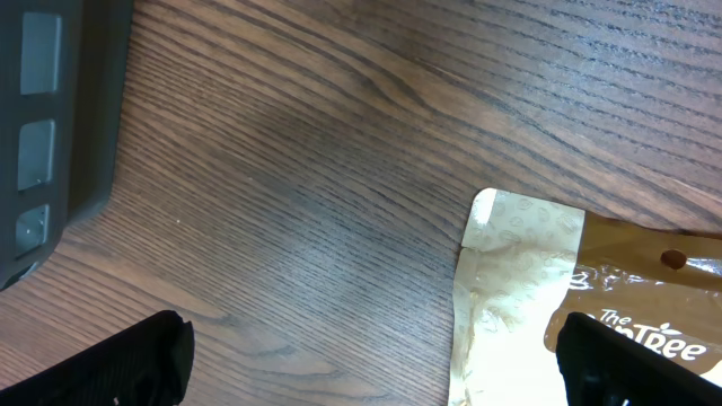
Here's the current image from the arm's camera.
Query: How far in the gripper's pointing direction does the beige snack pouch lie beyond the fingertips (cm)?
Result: 6.0cm
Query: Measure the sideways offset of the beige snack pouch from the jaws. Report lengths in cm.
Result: Right: 8.4cm
